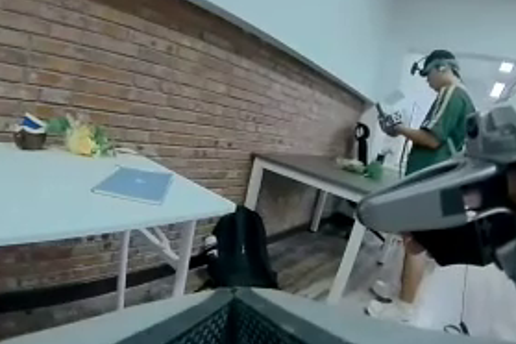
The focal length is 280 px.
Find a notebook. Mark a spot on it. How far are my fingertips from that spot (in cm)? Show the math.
Where the fingertips would meet: at (255, 280), depth ~ 11.0 cm
Notebook: at (128, 185), depth ~ 62.2 cm
Forward = object depth - fingertip depth = 62.2 - 11.0 = 51.2 cm
Right of the fingertips ~ -25.7 cm
Down from the fingertips ~ 2.5 cm
Distance = sqrt(forward**2 + right**2 + down**2) = sqrt(51.2**2 + (-25.7)**2 + 2.5**2) = 57.3 cm
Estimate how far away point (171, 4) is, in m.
1.16
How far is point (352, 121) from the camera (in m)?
2.88
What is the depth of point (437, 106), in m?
1.42
